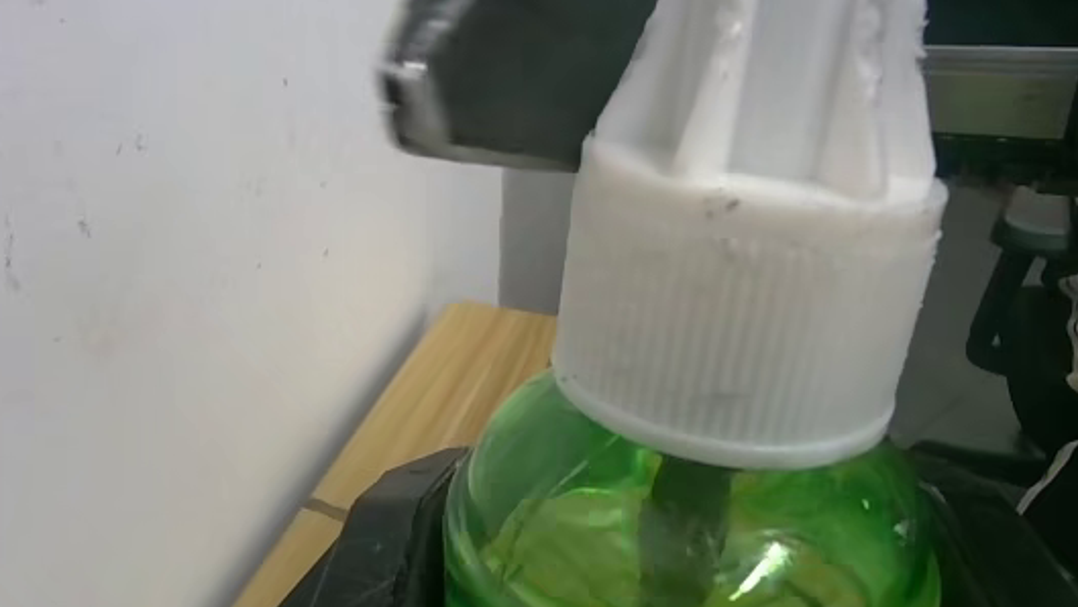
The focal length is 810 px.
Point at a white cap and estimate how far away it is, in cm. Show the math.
Position in the image: (759, 206)
Opposite edges: (583, 159), (943, 204)
Span in the image = √((943 - 583)² + (204 - 159)²) = 363 px
Physical span ≈ 2.6 cm
Depth = focal length · physical span / span in the image = 810 · 2.6 / 363 = 5.8 cm
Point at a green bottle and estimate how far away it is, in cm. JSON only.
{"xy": [704, 355], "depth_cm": 5.7}
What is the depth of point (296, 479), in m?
0.420
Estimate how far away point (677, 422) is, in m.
0.059
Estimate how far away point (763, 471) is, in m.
0.061
